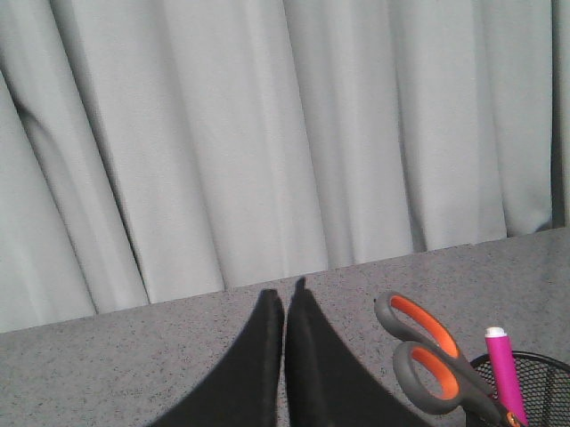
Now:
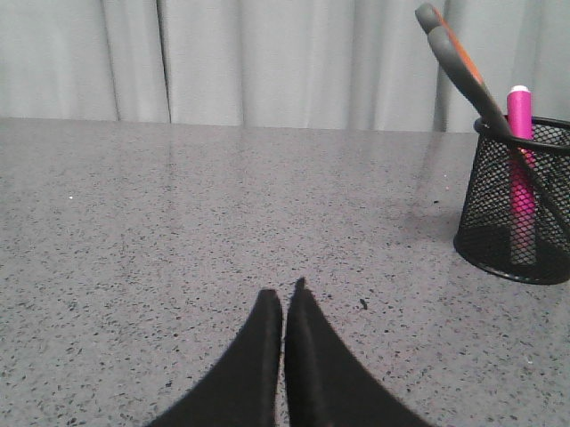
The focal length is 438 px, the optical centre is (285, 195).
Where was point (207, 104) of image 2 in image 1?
[184, 278]
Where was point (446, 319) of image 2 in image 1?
out of view
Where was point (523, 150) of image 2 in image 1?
out of view
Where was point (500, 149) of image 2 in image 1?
out of view
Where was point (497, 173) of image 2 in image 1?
out of view
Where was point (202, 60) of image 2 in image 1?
[171, 241]
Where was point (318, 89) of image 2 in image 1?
[292, 241]
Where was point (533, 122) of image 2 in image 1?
[516, 356]
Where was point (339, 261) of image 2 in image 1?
out of view
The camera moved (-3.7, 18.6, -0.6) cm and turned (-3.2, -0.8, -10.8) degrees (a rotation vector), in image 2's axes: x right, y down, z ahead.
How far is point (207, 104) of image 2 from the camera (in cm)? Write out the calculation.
In image 1: (184, 278)
Lens distortion: small
With the camera's turn undone = (184, 278) rotated by (3.2, 0.8, 10.8) degrees = (180, 233)
Shift in y = 233 − 104 = 129 px
Pixels from centre = 233 − 195 = 38 px
Depth = (focal length × move down − pixels from centre × move ahead) / shift = (438 × 18.6 − 38 × (-0.6)) / 129 = (8146.8 − (-22.8)) / 129 = 8169.6 / 129 = 63.3 cm
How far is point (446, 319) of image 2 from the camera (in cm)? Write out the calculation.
In image 1: out of view, so can't triangulate
Depth by eye ≈ 25.8 cm
